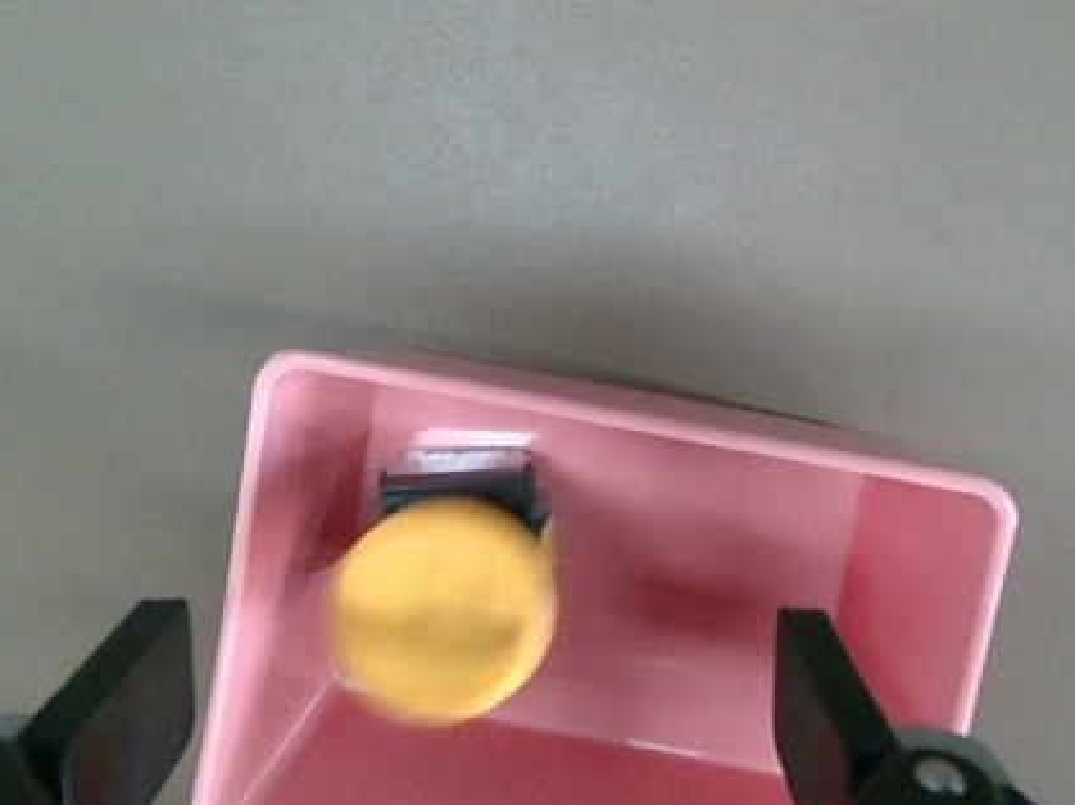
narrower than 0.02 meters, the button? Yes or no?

No

